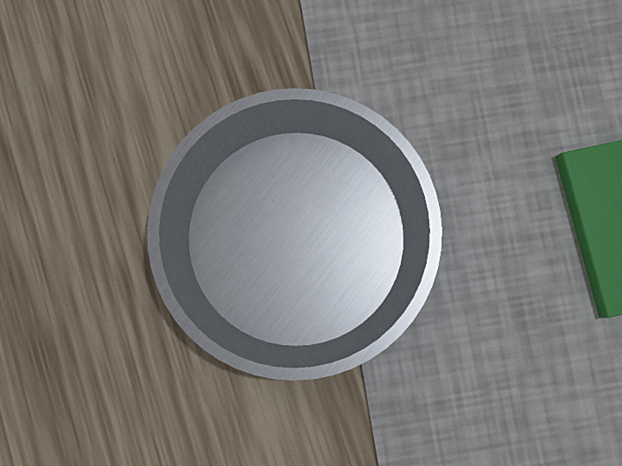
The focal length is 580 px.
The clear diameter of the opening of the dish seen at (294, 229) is 4 inches.
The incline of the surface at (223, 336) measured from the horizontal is 75°.
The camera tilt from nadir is 7°.
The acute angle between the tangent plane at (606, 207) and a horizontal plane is 0°.
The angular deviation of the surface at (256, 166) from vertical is 90°.
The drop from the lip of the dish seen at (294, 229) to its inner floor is 1 inch.
